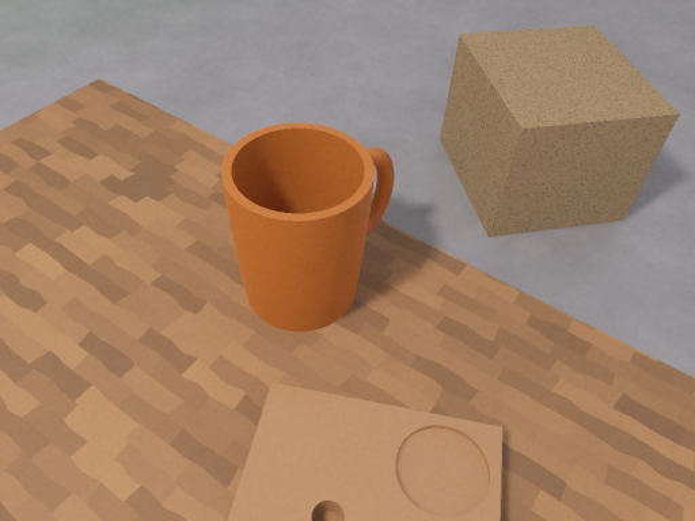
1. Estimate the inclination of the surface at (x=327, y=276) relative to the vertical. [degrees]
3
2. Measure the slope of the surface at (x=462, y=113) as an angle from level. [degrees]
90
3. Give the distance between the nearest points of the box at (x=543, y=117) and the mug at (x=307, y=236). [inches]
2.7
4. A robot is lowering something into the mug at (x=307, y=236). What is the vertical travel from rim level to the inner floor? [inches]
3.2
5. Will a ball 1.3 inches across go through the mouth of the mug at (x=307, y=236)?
yes
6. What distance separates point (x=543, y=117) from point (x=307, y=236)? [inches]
6.2
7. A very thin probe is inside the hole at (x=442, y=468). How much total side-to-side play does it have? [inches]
1.7
